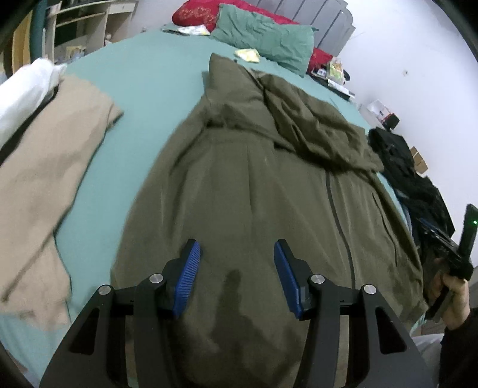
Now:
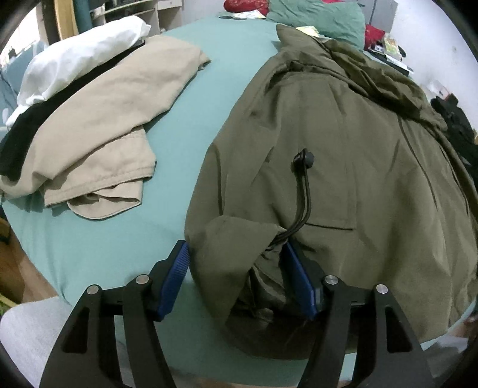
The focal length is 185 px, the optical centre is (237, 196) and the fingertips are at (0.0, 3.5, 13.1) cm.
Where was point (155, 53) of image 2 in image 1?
[57, 125]
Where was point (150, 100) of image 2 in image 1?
[52, 200]
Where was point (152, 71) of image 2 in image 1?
[52, 157]
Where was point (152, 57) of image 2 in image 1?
[54, 132]
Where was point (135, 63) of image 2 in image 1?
[34, 148]
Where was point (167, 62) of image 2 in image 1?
[69, 137]
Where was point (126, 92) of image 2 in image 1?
[29, 196]
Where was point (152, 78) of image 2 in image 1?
[53, 167]
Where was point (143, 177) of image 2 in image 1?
[64, 299]
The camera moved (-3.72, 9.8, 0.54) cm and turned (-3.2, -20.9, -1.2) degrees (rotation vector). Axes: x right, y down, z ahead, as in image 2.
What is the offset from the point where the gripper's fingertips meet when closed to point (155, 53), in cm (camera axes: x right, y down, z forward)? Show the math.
Same point in image 1: (57, 125)
Lens distortion: too large to triangulate
Estimated depth ≈ 17.9 cm
Right of the camera ≈ -11.3 cm
Down from the camera ≈ -19.6 cm
From the fingertips = (right, down, depth) - fingertips = (-11.3, -19.6, 17.9) - (0.0, 3.5, 13.1) = (-11.3, -23.1, 4.8) cm
Between the fingers? no
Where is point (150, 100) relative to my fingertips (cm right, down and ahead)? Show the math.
Same point in image 1: (52, 200)
Lens distortion: too large to triangulate
Estimated depth ≈ 16.7 cm
Right of the camera ≈ -9.5 cm
Down from the camera ≈ -10.5 cm
From the fingertips = (right, down, depth) - fingertips = (-9.5, -10.5, 16.7) - (0.0, 3.5, 13.1) = (-9.5, -14.0, 3.6) cm
Between the fingers? no
